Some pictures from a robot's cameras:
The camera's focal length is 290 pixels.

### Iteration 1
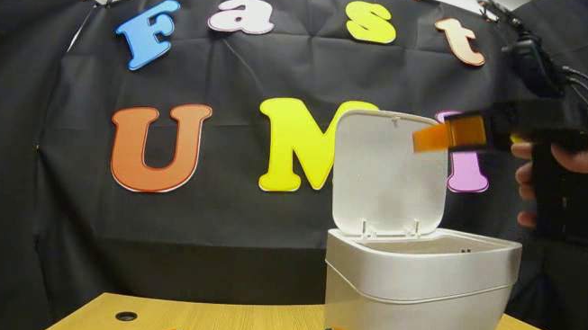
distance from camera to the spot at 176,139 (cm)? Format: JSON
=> {"estimate_cm": 74.7}
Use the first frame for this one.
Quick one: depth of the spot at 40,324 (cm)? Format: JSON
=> {"estimate_cm": 45.3}
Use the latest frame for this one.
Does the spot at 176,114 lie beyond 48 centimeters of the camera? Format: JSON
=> {"estimate": true}

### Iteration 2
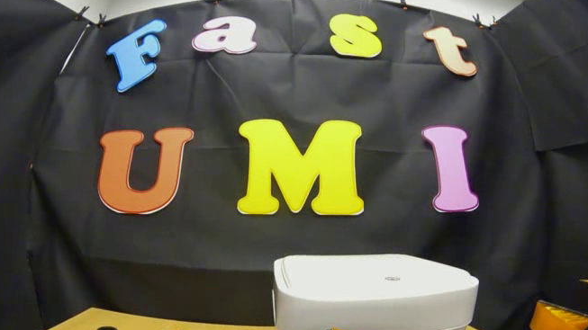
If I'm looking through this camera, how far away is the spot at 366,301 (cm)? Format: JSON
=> {"estimate_cm": 17.9}
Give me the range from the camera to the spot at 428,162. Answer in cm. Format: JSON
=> {"estimate_cm": 78.0}
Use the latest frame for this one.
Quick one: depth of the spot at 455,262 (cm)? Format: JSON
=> {"estimate_cm": 72.3}
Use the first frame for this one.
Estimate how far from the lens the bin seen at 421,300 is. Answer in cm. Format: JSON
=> {"estimate_cm": 19.9}
